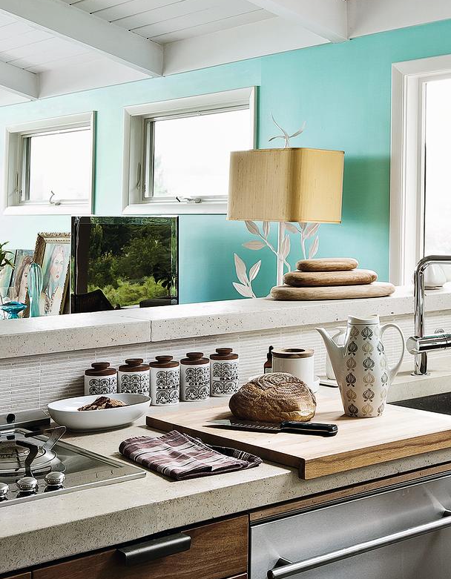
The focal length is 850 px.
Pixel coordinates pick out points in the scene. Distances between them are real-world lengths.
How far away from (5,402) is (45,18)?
3.34 meters

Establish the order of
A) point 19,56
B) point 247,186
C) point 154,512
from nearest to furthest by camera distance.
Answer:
point 154,512 → point 247,186 → point 19,56

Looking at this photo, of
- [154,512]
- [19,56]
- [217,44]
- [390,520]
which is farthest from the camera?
[19,56]

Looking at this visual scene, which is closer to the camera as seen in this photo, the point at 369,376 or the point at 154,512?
the point at 154,512

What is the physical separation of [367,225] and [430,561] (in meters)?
2.53

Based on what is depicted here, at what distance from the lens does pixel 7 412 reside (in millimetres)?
1625

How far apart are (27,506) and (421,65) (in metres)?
2.98

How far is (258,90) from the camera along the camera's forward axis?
4.41 metres

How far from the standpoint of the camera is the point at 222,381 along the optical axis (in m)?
1.87

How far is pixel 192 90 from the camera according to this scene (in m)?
4.75

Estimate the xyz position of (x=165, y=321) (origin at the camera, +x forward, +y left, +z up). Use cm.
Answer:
(183, 13, -7)

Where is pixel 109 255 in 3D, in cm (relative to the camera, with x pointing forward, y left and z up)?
(391, 53, 15)

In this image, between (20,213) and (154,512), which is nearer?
(154,512)

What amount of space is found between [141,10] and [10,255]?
7.46 ft

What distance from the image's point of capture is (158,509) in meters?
1.15

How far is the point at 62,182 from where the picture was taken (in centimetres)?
585

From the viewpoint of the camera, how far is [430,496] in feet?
4.95

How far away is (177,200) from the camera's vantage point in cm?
497

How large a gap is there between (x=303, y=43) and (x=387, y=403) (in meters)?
2.48

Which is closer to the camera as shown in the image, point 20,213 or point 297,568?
point 297,568

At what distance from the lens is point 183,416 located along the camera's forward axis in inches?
64.2

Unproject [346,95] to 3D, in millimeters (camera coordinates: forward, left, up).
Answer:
(3975, -561, 902)

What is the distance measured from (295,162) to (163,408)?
2.01 meters
